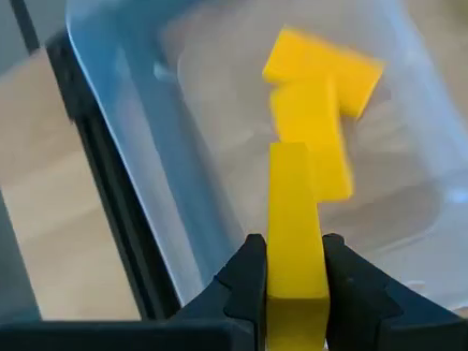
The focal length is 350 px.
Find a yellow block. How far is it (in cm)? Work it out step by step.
Location: (307, 57)
Edge pixels: (273, 50), (372, 91)
Size in the image = √((372 − 273)² + (91 − 50)²) = 107 px
Physical size ≈ 5.9 cm
Distance from the camera = focal length × physical size ÷ size in the image = 350 × 5.9 ÷ 107 = 19.3 cm
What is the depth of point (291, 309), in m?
0.080
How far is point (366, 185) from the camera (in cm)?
20.2
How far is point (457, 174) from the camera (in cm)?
18.8
